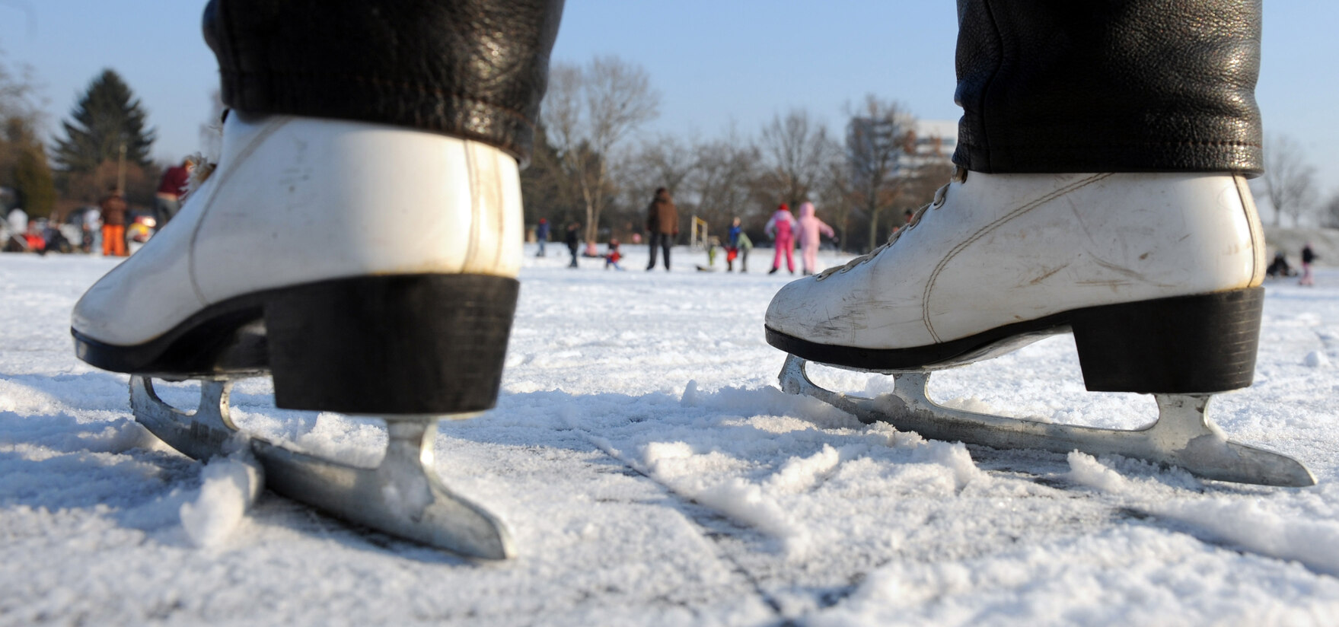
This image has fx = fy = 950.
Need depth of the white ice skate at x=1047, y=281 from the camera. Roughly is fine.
about 20 inches
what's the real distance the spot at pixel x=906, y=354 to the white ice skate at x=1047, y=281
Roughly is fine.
about 4 inches
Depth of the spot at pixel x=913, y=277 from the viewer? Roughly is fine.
about 22 inches
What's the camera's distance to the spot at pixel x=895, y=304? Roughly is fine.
about 22 inches
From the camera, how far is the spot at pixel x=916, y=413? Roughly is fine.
about 24 inches
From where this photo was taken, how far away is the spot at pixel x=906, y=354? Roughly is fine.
about 22 inches
